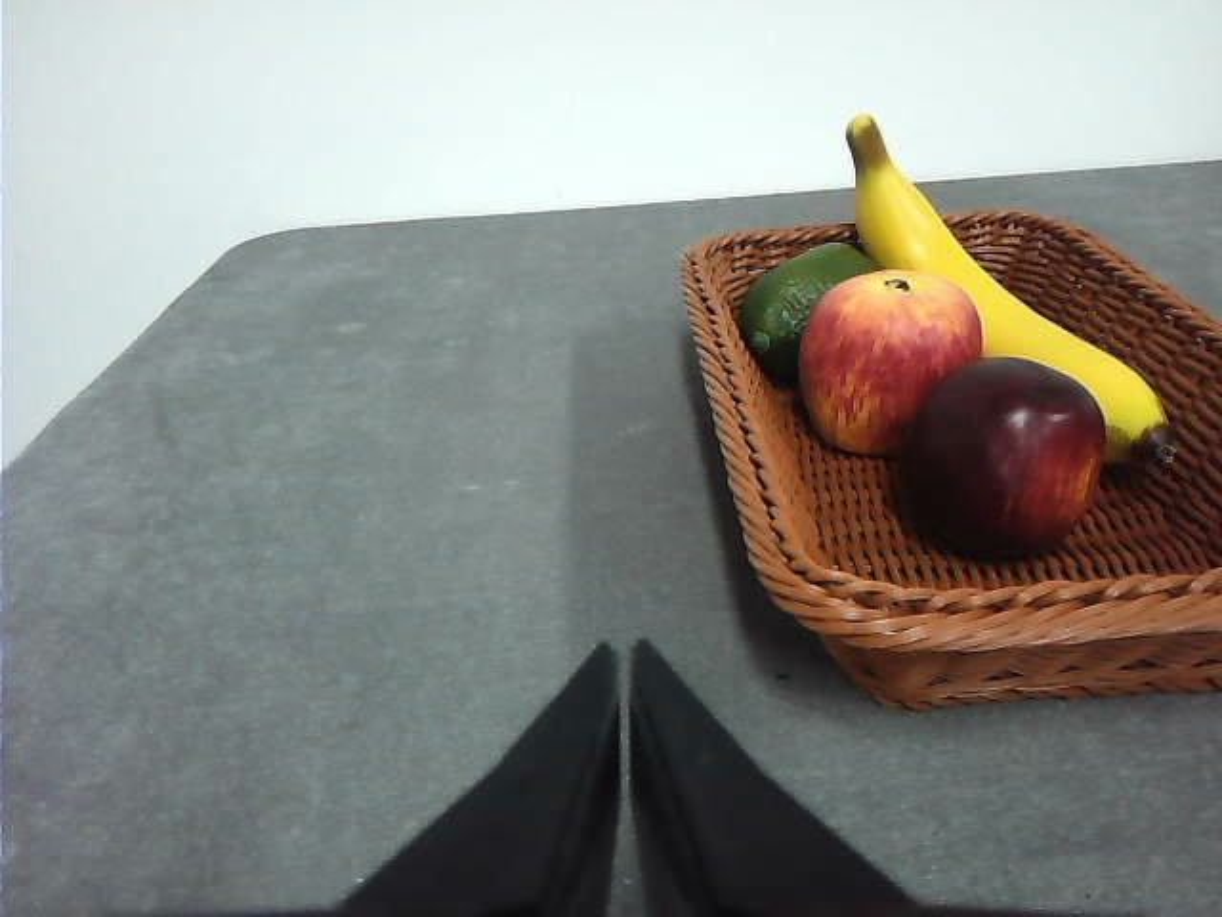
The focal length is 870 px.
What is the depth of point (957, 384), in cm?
29.1
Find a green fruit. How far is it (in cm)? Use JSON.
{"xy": [793, 304], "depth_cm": 38.3}
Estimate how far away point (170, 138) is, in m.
0.657
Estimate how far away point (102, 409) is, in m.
0.451
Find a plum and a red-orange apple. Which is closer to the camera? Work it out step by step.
Plum: at (1003, 453), depth ≈ 26.8 cm
Red-orange apple: at (886, 356), depth ≈ 31.9 cm
Compare the depths: 26.8 < 31.9
Closer: plum
